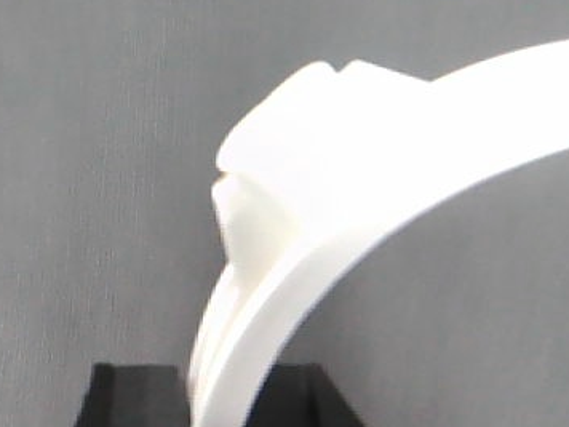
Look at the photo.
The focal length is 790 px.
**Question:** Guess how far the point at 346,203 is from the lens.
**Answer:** 90 mm

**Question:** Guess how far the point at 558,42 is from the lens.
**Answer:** 391 mm

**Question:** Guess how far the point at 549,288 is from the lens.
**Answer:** 352 mm

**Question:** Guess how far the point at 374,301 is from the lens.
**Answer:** 338 mm

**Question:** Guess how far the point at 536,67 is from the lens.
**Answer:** 98 mm

